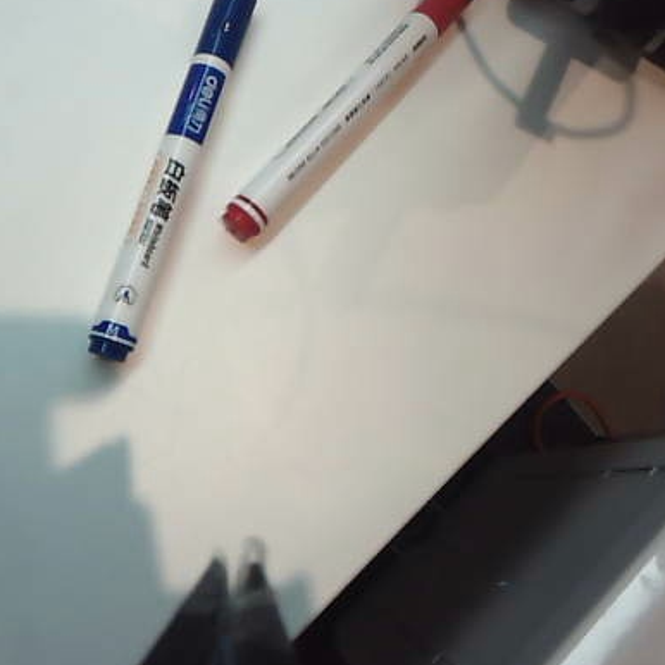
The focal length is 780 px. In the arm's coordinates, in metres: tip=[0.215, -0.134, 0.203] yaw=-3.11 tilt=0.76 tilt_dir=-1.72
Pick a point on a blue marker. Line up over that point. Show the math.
Blue marker: pixel (112, 336)
Going straight down, the gripper lands at: (192, 511)
Gap right in the image: about -0.029 m
Gap up in the image: about 0.055 m
Image right, in the arm's axes = (cos(yaw), sin(yaw)) = (cos(-3.11), sin(-3.11)) = (-1.000, -0.032)
Image up, in the arm's axes = (-sin(yaw), cos(yaw)) = (0.032, -1.000)
Move = gap right * image right + gap up * image up = -0.029 * (-1.000, -0.032) + 0.055 * (0.032, -1.000) = (0.031, -0.054) m
Goal = tip + move = (0.215, -0.134) + (0.031, -0.054) = (0.246, -0.188) m
Distance to move = sqrt(0.031^2 + (-0.054)^2) = 0.062 m
Already lined up (within 0.02 m)? 0.062 >= 0.02, so no
